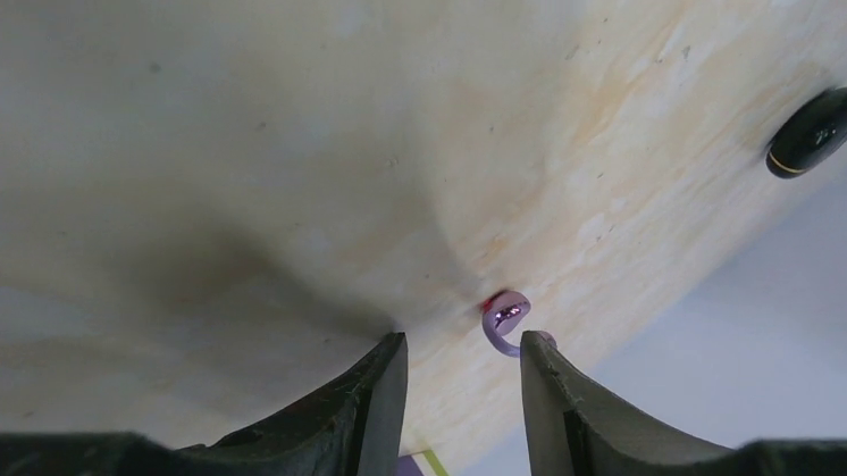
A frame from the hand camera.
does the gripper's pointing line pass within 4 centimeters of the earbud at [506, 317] Yes
